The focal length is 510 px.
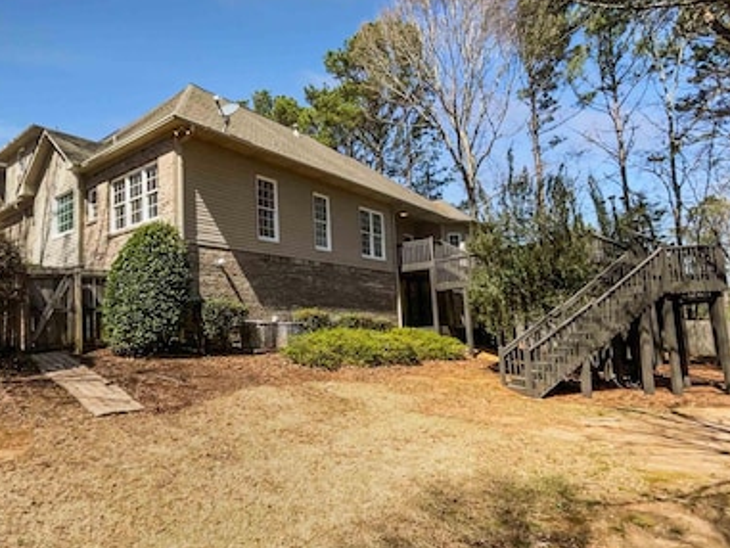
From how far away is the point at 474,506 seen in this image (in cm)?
460

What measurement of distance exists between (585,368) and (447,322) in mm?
11975

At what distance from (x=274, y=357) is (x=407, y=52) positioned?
16.7m

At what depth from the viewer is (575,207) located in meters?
11.5

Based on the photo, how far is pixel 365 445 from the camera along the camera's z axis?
20.2 feet

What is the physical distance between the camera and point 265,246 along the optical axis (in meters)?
14.1

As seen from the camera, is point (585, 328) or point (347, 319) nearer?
point (585, 328)

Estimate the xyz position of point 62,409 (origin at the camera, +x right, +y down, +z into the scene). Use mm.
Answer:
(-3895, 1730, 6170)

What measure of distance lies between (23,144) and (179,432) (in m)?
17.6

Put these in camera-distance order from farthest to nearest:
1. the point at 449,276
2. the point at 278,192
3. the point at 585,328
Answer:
1. the point at 449,276
2. the point at 278,192
3. the point at 585,328

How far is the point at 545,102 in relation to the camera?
2531 cm

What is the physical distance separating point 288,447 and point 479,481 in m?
2.10

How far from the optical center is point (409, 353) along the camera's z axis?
13008 millimetres

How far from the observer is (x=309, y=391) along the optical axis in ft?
28.2

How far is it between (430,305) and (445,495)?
18.0 meters

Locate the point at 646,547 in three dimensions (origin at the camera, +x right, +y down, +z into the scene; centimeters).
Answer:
(203, 201, 402)

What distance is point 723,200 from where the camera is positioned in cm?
1889

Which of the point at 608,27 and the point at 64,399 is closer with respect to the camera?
the point at 64,399

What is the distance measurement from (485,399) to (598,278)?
12.1 feet

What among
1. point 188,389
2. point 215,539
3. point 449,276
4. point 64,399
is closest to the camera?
point 215,539

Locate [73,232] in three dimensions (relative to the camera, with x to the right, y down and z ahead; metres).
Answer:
(-8.81, -1.24, 14.55)

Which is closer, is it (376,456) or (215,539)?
(215,539)

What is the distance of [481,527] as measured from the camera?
421 cm
